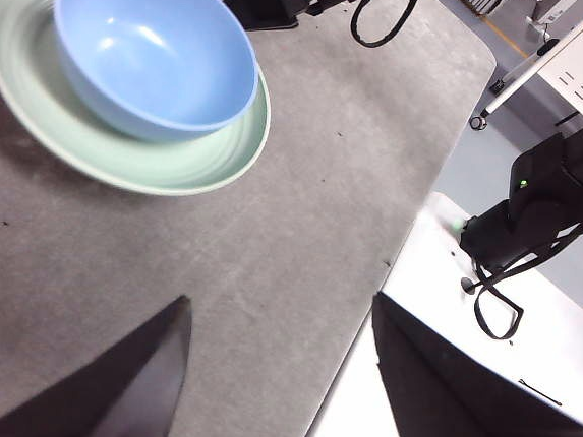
Q: Advance the TCP 400 millimeters along its approach direction: would it remain short of the green plate at [35, 88]?
A: No.
Q: The blue bowl at [157, 54] on the left side of the tool?
A: Yes.
Q: For alignment with the green plate at [35, 88], how should the TCP move sideways and vertically in the tool frame in millimetres? Reply in plain English.
A: 171 millimeters left and 29 millimeters up.
Q: How much up-down offset separates the blue bowl at [157, 54] from the TCP's approach line in the tool frame in millimetres? Reply in plain English.
A: Just 48 millimeters up.
Q: Compute the distance along the gripper's forward axis from the finger tips to the blue bowl at [157, 54]. Measure in millimetres. Reply in plain English.
A: Around 288 millimeters to go.
